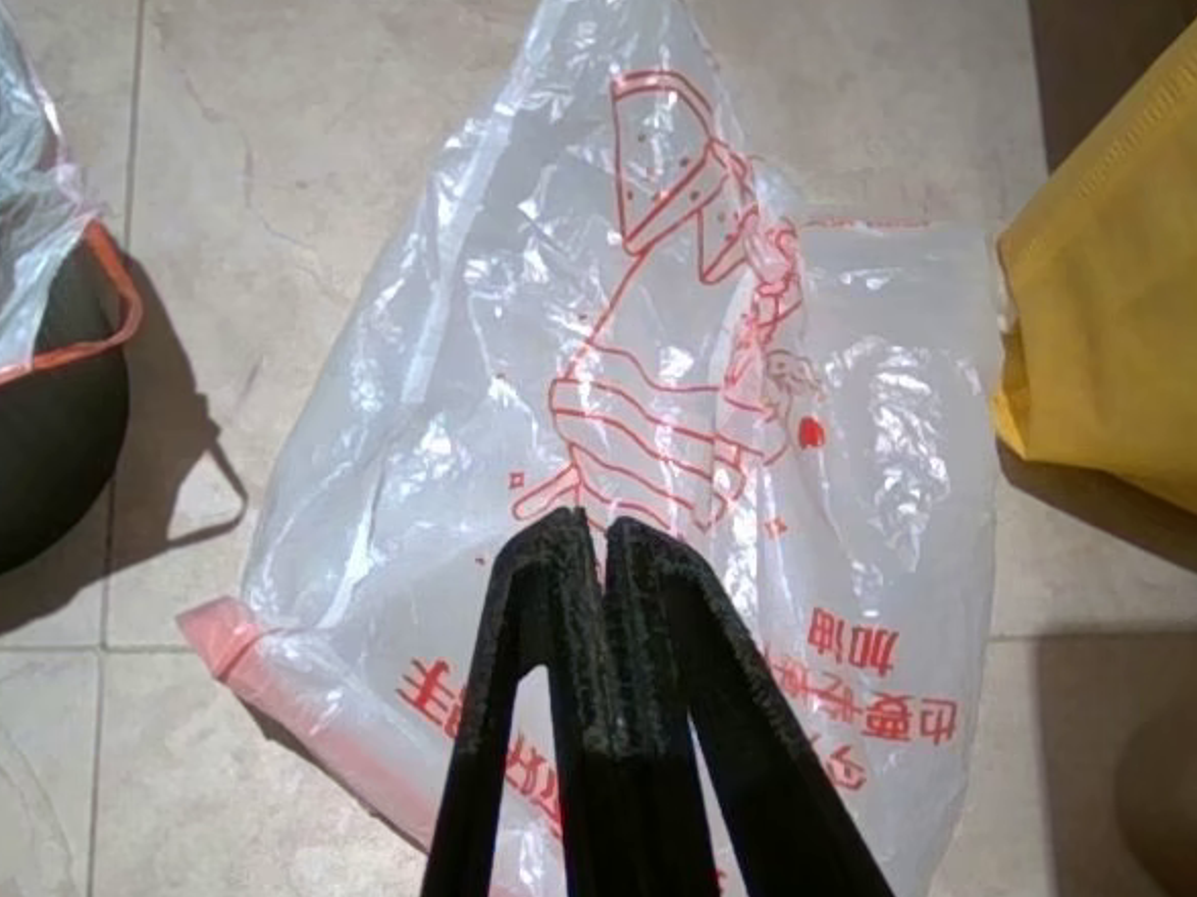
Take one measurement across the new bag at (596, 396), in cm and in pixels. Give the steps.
Real span ≈ 32.9 cm
Edge pixels: (372, 272), (990, 613)
Span in pixels = sqrt((990 - 372)^2 + (613 - 272)^2) = 706 px
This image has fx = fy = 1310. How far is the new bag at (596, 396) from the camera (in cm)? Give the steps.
Distance = focal length * real span / span in pixels = 1310 * 32.9 / 706 = 61.0 cm
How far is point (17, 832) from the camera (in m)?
0.66
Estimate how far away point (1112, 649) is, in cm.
67.4
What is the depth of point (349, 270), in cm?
71.4
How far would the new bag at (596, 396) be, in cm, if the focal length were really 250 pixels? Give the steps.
Distance = focal length * real span / span in pixels = 250 * 32.9 / 706 = 11.7 cm
